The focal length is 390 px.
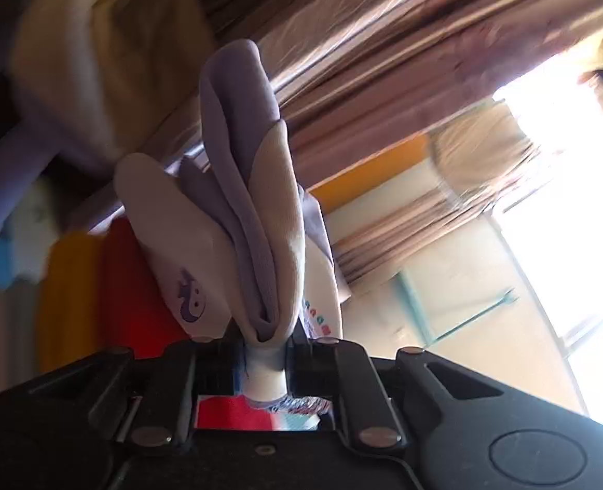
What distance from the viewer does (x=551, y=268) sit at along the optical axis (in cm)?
161.7

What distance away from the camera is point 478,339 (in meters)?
1.61

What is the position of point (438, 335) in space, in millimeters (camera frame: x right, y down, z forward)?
(602, 392, 1589)

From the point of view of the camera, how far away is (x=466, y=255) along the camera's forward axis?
1.72m

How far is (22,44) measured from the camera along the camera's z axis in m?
0.19

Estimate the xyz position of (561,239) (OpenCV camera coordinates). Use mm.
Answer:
(1321, -16, 1638)

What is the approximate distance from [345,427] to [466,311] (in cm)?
178.0

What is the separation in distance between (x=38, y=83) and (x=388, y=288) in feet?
4.50

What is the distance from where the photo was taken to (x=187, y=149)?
0.32m

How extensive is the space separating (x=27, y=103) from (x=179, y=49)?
273 millimetres

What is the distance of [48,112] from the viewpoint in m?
0.23

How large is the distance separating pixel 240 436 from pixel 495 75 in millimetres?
534

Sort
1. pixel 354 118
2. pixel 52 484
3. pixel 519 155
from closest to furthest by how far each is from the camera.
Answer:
pixel 52 484, pixel 354 118, pixel 519 155

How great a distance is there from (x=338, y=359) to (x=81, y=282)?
0.18 metres

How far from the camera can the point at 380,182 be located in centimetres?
190.9

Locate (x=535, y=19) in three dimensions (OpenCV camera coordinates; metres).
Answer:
(0.360, -0.327, 0.426)

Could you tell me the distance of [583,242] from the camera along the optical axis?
1.60 meters

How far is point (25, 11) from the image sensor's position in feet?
0.61

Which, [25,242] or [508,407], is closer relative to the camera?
[508,407]

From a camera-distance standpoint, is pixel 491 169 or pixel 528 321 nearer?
pixel 491 169

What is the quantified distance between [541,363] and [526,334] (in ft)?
0.55

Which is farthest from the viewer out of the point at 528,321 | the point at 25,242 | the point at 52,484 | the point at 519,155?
the point at 528,321

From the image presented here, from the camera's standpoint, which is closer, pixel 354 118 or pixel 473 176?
pixel 354 118
